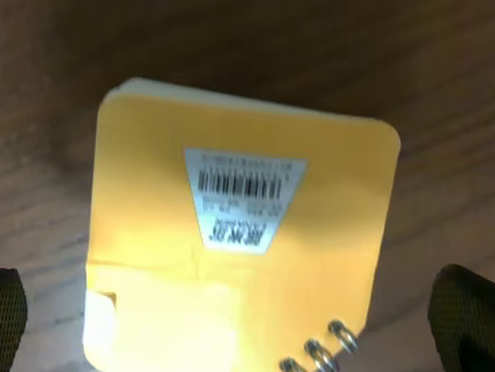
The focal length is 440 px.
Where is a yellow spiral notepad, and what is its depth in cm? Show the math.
Position in the image: (242, 183)
Opposite edges: (91, 220), (374, 269)
Span in the image = sqrt((374 - 91)^2 + (269 - 220)^2) = 287 px
Real span: about 7.7 cm
Depth = focal length * real span / span in the image = 440 * 7.7 / 287 = 11.8 cm
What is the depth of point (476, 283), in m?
0.081
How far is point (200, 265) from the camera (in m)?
0.116
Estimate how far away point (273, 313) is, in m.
0.119
